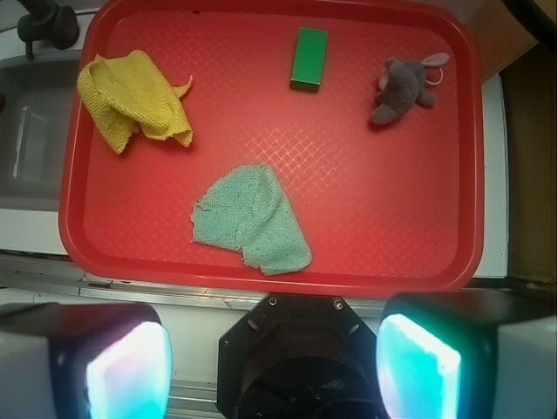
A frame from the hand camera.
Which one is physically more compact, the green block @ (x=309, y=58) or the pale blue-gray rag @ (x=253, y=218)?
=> the green block
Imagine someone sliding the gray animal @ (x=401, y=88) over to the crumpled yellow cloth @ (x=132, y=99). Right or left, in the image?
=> left
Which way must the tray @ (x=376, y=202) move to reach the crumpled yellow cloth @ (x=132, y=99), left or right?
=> left
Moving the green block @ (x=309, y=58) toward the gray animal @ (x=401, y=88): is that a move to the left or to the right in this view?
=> right
